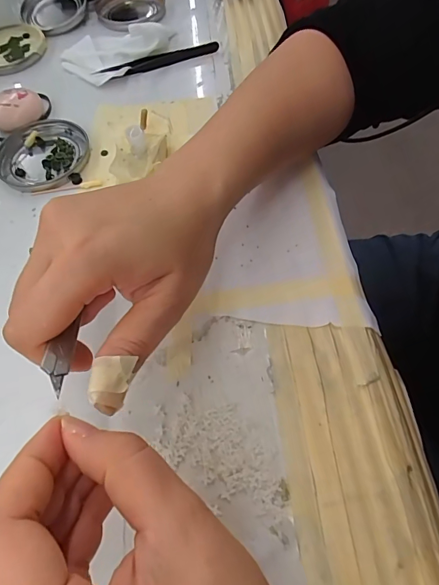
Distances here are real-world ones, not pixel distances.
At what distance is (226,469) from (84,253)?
5.31 inches

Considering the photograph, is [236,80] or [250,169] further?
[236,80]

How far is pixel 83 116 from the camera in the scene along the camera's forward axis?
0.374 metres

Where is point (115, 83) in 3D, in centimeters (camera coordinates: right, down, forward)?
(-10.3, -20.7, 37.7)

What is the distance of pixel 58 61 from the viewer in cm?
39.7

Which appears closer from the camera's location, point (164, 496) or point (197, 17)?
point (164, 496)

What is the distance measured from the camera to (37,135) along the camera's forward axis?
34.1cm

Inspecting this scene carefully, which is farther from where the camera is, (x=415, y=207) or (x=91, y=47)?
(x=415, y=207)

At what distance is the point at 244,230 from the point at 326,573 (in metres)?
0.201

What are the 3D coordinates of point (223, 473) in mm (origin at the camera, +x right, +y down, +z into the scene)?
(2, 94, 214)

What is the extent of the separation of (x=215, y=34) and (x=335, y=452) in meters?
0.412

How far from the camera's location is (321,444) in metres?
0.215

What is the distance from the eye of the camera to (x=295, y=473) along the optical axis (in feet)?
0.703

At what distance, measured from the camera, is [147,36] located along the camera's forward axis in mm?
380

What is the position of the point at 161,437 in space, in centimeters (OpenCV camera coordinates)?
(-3.2, 8.0, 22.5)

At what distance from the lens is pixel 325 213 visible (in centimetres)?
29.4

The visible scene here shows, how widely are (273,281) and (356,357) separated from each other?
0.070 m

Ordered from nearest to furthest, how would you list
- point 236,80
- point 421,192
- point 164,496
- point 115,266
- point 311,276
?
point 164,496 → point 115,266 → point 311,276 → point 236,80 → point 421,192

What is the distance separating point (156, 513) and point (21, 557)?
0.039 metres

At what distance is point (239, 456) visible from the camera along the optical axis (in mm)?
217

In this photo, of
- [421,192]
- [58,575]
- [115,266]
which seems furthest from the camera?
[421,192]

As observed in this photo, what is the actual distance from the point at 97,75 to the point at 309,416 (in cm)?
36.5

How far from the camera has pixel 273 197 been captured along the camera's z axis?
0.299 metres
